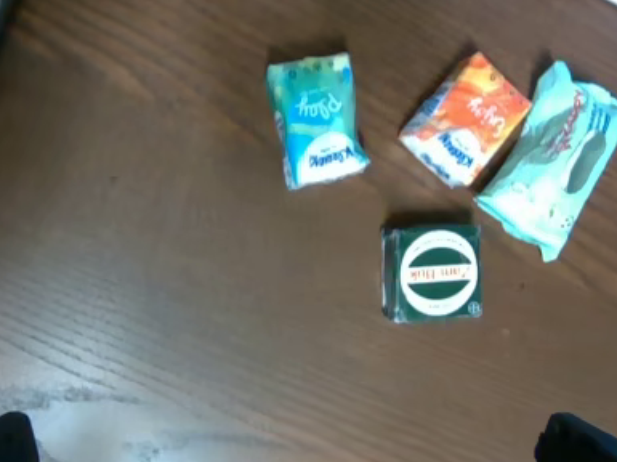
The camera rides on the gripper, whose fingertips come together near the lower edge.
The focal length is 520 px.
Input: I'm aiming for the dark-green box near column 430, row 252: left or right from here?
Output: Right.
Input: Teleop check — nudging the hand 40 centimeters forward, would it still be short of the dark-green box? Answer yes or no.
Output: No.
